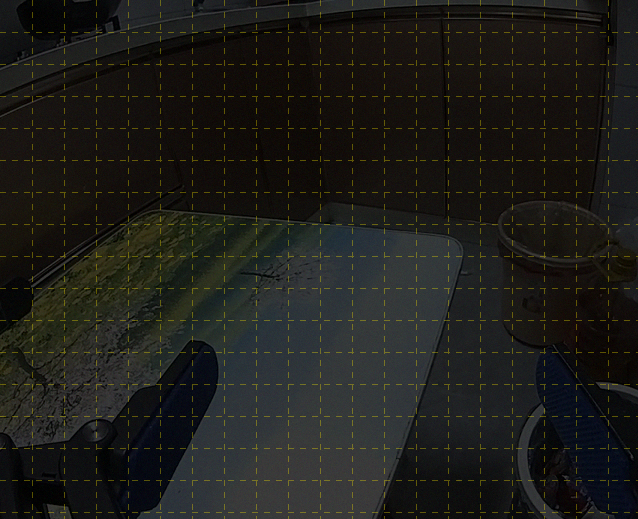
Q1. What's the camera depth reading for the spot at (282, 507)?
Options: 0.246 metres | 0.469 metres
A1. 0.246 metres

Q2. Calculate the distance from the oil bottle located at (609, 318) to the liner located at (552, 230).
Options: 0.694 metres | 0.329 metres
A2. 0.329 metres

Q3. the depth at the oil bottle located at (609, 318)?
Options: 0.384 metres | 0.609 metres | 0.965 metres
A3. 0.609 metres

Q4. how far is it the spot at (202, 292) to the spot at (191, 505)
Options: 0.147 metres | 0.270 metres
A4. 0.270 metres

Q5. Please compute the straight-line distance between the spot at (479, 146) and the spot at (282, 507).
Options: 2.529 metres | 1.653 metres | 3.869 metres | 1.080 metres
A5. 1.080 metres

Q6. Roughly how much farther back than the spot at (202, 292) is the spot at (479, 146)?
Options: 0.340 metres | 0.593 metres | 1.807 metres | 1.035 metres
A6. 0.593 metres

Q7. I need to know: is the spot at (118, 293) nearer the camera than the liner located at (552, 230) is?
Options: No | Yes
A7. Yes

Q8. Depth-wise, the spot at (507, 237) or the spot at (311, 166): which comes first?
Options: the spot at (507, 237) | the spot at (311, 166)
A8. the spot at (507, 237)

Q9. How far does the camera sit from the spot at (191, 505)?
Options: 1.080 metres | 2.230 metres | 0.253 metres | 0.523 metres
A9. 0.253 metres

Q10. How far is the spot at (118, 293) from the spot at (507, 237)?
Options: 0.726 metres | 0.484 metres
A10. 0.726 metres

